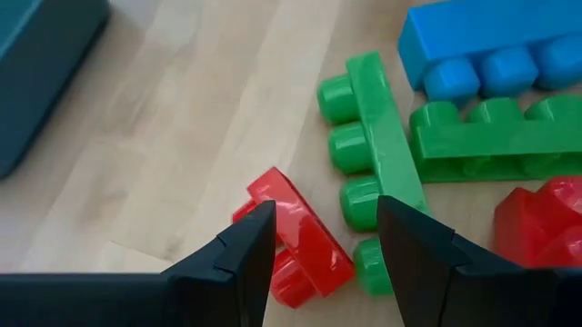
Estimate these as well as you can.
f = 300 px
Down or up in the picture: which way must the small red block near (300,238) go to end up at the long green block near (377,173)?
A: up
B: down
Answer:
A
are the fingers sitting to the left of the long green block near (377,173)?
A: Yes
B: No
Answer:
A
